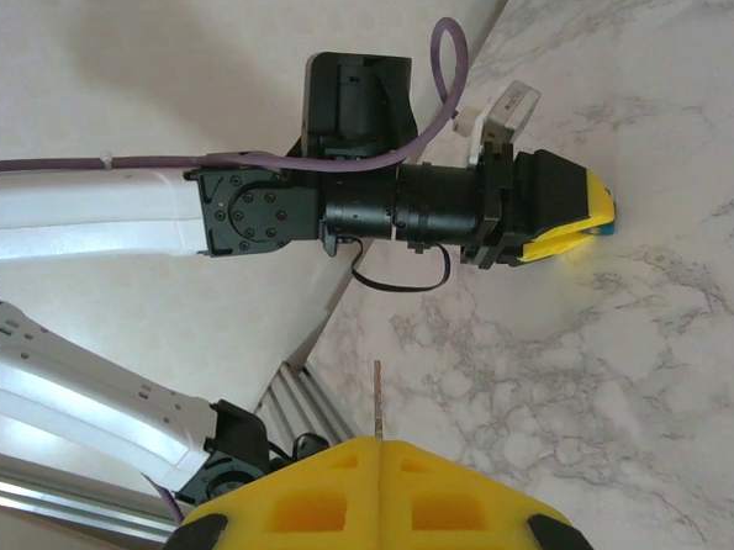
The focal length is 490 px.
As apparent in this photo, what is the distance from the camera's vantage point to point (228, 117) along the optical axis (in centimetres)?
67.6

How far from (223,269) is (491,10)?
23.98 inches

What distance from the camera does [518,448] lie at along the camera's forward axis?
0.327 meters

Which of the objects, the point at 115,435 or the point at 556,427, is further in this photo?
the point at 115,435

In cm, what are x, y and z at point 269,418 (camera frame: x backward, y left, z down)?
(-70.7, 14.1, 20.9)

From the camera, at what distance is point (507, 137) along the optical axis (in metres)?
0.348

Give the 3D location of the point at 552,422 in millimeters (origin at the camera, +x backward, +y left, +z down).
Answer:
(-315, -122, 97)

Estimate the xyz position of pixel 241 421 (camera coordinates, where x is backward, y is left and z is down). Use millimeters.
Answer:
(-438, 113, 132)

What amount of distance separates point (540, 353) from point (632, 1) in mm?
366

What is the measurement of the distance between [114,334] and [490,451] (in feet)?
1.788

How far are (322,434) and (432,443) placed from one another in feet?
0.651

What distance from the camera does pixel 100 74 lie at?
60.9cm

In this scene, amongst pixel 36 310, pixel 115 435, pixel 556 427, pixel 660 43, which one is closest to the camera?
pixel 556 427

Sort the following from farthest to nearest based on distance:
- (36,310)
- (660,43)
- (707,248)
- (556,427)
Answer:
(36,310), (660,43), (556,427), (707,248)

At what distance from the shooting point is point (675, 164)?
1.085 ft

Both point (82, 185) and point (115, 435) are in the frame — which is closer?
point (82, 185)

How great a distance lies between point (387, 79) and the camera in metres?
0.302

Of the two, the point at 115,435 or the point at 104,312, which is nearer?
the point at 115,435

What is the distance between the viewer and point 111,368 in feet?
1.269

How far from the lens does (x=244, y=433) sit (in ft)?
1.404

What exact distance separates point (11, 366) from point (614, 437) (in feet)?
1.271

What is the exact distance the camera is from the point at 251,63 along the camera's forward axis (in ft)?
2.214

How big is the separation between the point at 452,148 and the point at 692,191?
360 millimetres
